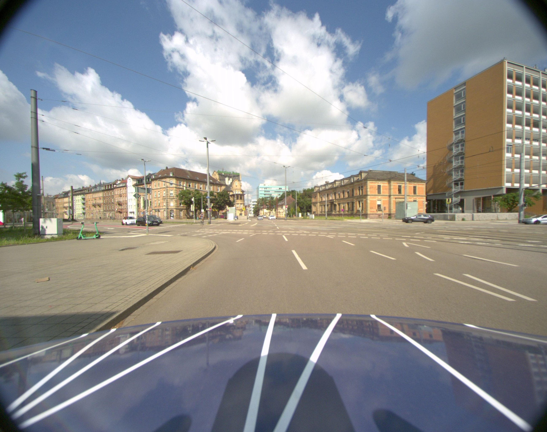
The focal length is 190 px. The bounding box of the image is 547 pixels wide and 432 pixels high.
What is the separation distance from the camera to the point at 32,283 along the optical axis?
4.96 metres

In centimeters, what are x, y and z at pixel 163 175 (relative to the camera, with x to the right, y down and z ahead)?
(-4253, -1648, 7376)

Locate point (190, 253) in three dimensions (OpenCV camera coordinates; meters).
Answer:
(-3.65, 1.55, 8.37)

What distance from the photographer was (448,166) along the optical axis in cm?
5769

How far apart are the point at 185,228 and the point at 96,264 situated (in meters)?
18.2

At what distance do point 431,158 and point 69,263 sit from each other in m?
83.3

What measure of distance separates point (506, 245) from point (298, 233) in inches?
460

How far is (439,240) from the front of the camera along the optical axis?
467 inches

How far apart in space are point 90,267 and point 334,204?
69.7 metres

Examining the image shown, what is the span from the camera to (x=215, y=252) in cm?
904

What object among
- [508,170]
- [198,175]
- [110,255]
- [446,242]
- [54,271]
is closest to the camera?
[54,271]

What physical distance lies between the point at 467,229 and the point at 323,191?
60.8m

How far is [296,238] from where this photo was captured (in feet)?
42.1

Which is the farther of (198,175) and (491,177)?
(198,175)

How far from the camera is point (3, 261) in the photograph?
721 cm

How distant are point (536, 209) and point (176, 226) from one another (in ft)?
252

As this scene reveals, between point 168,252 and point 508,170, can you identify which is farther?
point 508,170

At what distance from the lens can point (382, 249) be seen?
8.65m

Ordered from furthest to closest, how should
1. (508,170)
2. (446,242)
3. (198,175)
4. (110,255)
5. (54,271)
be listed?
(198,175)
(508,170)
(446,242)
(110,255)
(54,271)

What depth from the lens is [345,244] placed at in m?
10.2

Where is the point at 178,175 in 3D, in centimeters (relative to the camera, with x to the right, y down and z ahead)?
(-3477, -1544, 6972)

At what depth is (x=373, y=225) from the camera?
2575cm

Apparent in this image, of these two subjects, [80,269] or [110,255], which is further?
[110,255]
